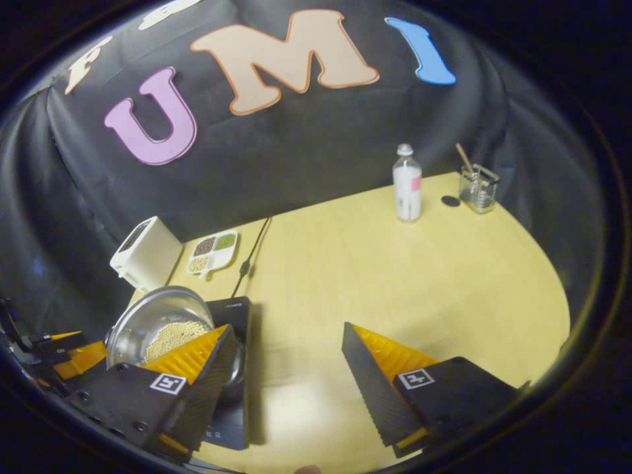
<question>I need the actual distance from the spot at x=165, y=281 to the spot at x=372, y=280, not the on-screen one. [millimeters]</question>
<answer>Best guess: 574 millimeters.</answer>
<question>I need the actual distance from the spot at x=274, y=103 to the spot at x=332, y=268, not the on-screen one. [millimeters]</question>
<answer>Best guess: 432 millimeters.</answer>
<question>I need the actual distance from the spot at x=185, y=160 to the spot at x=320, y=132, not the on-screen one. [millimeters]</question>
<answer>Best guess: 362 millimeters.</answer>
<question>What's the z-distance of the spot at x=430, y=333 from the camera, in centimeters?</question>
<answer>26.0 centimeters, roughly.</answer>
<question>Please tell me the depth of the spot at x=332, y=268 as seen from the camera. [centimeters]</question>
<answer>It's 41.9 centimeters away.</answer>
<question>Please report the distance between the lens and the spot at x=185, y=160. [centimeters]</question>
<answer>About 45.0 centimeters from the camera.</answer>
